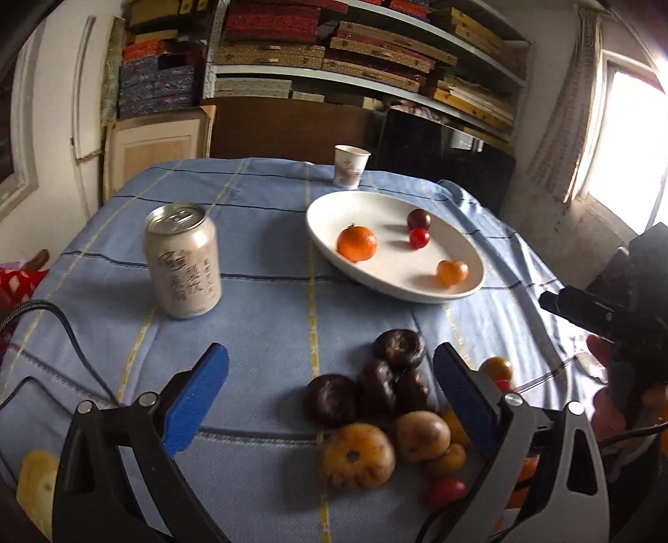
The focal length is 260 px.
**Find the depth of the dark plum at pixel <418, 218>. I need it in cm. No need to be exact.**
38cm.

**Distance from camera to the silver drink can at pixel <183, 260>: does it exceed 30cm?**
No.

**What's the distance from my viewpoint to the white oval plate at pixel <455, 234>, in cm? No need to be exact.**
39cm.

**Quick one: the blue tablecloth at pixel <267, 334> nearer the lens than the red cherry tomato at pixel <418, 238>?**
Yes.

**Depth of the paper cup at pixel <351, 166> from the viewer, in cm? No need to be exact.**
49cm.

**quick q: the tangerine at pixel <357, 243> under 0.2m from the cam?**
No.

